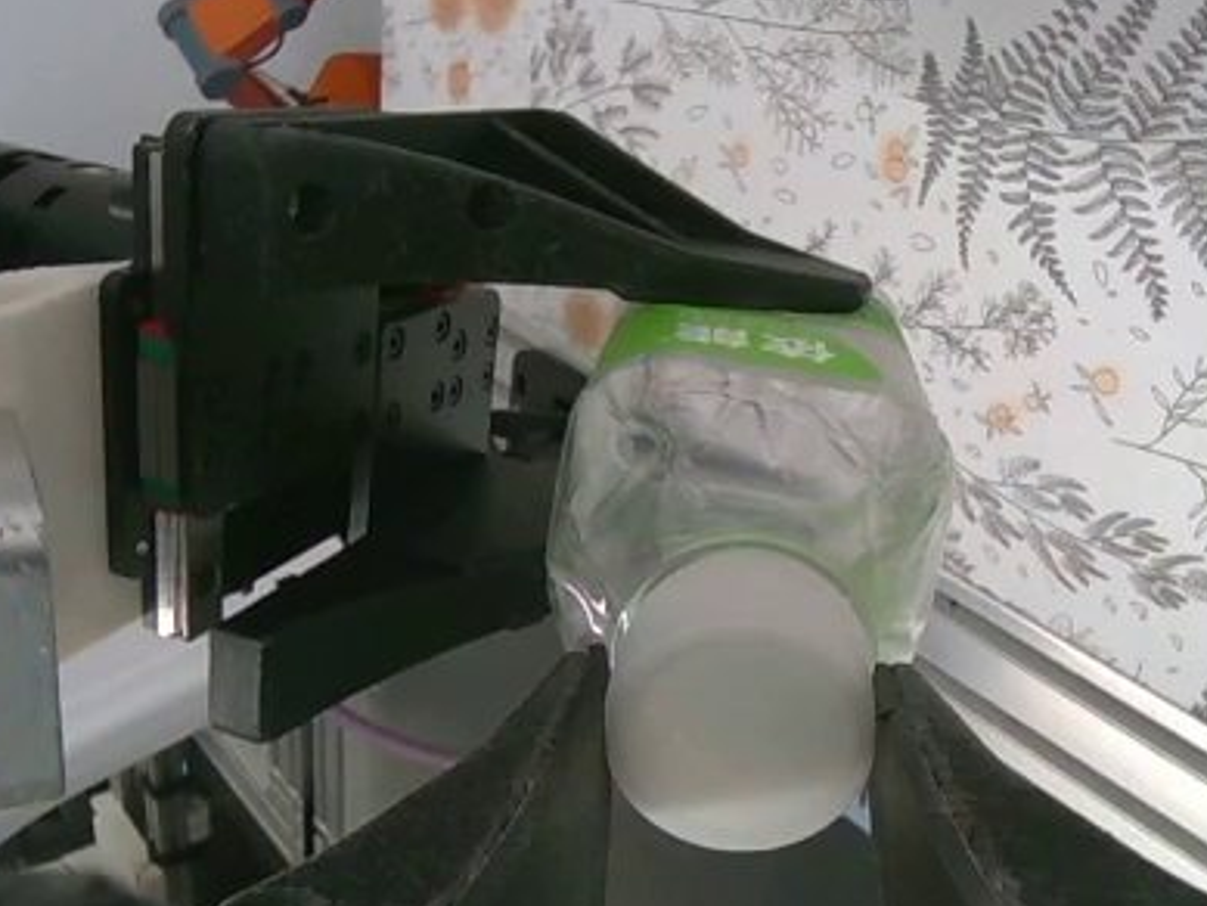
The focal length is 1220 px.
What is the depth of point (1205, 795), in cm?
39.0
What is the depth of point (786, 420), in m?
0.19
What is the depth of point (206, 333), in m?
0.18
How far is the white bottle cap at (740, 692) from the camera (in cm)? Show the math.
Physical span ≈ 3.8 cm
Opposite edges: (740, 550), (740, 851)
Apparent span = 851 - 550 = 301 px
Depth = focal length * physical span / apparent span = 1220 * 3.8 / 301 = 15.4 cm
